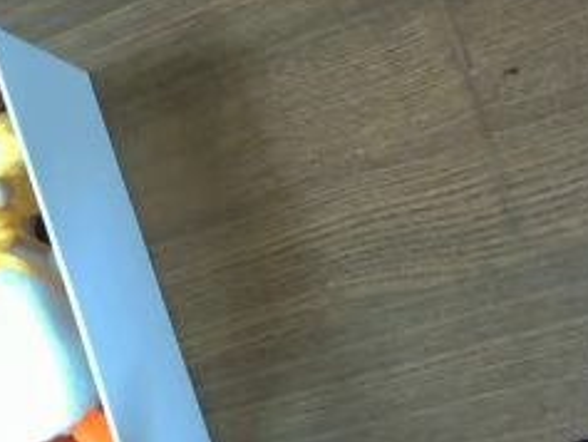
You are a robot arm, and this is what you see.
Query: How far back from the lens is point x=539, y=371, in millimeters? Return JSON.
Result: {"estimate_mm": 311}
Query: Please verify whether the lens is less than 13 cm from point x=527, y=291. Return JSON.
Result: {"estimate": false}
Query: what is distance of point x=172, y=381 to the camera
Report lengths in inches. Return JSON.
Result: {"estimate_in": 12.0}
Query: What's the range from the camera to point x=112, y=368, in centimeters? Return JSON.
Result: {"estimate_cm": 25.3}
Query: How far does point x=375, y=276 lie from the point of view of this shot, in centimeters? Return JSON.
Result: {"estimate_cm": 31.9}
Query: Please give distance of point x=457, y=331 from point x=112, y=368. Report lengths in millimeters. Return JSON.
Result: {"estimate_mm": 132}
